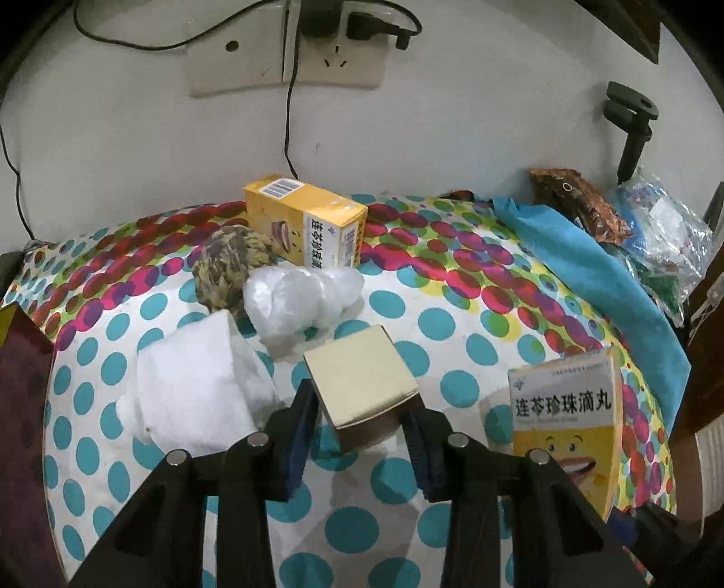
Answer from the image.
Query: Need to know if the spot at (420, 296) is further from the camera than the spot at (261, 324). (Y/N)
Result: Y
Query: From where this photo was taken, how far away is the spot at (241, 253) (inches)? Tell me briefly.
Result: The camera depth at the spot at (241, 253) is 5.3 in.
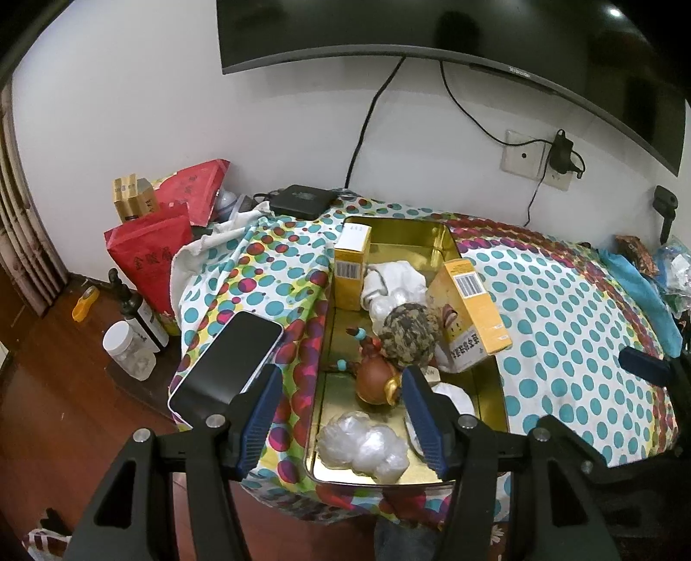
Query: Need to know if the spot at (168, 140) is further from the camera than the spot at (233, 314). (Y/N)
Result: Y
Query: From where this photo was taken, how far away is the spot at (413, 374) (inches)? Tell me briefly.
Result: The camera depth at the spot at (413, 374) is 4.4 in.
